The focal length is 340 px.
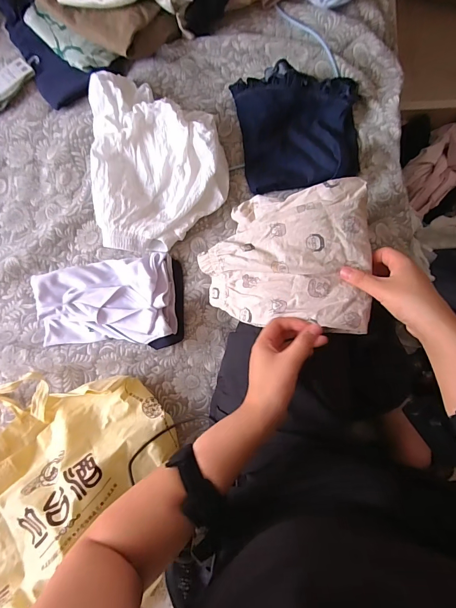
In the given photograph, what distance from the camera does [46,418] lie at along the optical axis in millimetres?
578

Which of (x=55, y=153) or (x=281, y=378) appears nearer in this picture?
(x=281, y=378)

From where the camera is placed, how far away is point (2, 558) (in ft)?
1.699

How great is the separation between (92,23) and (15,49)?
19.3 cm

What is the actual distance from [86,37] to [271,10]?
34.5 cm

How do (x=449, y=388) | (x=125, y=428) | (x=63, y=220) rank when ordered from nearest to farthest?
(x=449, y=388) < (x=125, y=428) < (x=63, y=220)

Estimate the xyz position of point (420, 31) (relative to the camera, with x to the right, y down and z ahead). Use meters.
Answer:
(0.711, -1.008, 1.251)

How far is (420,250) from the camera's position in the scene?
2.556 feet

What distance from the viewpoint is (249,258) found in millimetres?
454

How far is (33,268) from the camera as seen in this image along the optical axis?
60.7 centimetres

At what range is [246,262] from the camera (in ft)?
1.496

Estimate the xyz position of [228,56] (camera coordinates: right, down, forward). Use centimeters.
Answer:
(0.1, -45.9, 62.9)

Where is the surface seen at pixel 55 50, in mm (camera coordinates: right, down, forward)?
(-317, -466, 624)

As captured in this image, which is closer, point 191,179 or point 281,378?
point 281,378

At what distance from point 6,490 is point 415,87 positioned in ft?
5.886

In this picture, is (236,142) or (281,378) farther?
(236,142)

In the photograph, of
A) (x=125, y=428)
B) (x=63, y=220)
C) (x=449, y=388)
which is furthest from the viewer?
(x=63, y=220)

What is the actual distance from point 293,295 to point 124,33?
20.83 inches

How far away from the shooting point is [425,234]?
0.810m

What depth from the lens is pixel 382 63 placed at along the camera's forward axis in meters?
0.620

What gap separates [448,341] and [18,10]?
91.6cm

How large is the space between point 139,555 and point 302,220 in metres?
0.401

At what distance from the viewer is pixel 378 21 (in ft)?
2.050
